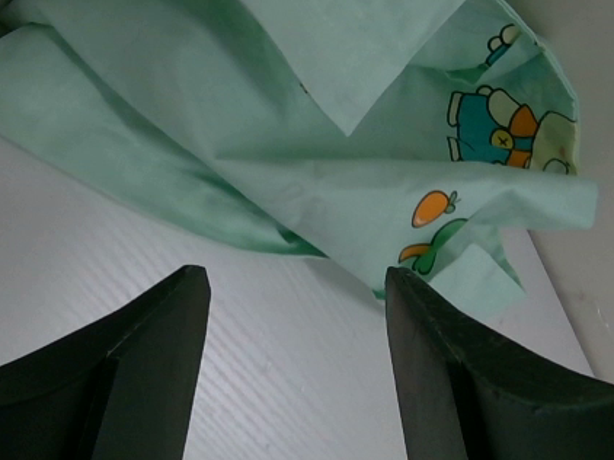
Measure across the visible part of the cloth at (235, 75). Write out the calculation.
True size ≈ 28.4 cm
Endpoints: (15, 3), (596, 194)
Size in the image = √((596 − 15)² + (194 − 3)²) = 612 px
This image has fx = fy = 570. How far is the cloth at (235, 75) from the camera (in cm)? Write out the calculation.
Depth = focal length × true size ÷ size in the image = 570 × 28.4 ÷ 612 = 26.5 cm
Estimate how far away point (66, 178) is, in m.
0.220
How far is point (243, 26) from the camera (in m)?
0.210
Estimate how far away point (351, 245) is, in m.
0.249
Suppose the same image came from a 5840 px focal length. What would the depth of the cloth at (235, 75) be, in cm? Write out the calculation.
Depth = focal length × true size ÷ size in the image = 5840 × 28.4 ÷ 612 = 271.0 cm
